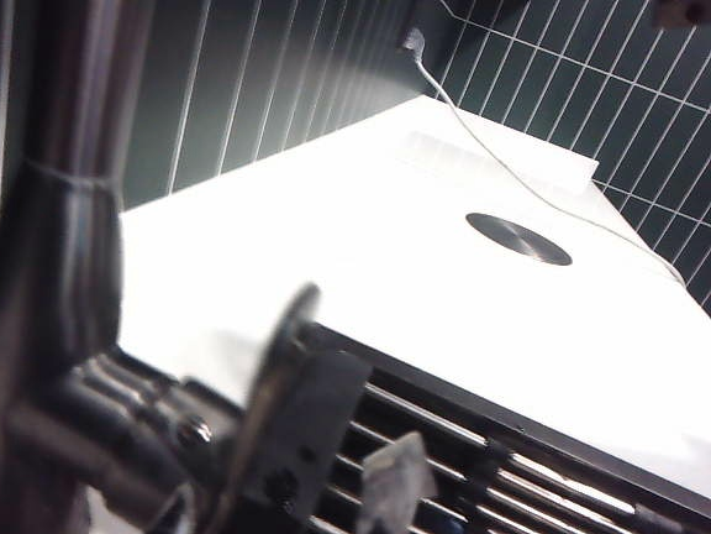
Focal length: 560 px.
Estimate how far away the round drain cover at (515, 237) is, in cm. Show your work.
Real span ≈ 16.4 cm
Edges: (466, 216), (571, 261)
Span in pixels = sqrt((571 - 466)^2 + (261 - 216)^2) = 114 px
Depth = focal length * real span / span in pixels = 560 * 16.4 / 114 = 80.6 cm
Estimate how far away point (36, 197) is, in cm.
13.7
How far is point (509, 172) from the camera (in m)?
1.33
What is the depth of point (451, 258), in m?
0.66
